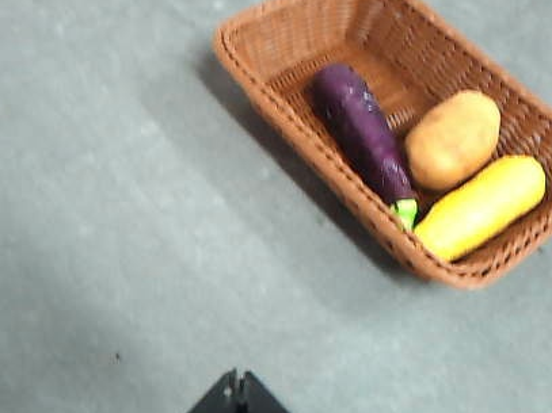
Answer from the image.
Suppose the potato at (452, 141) and the eggplant trade spots. Would the potato then be the one farther left in the image?
yes
Drawing a vertical divider line midway between the potato and the eggplant, which side of it is the potato on, left or right?
right
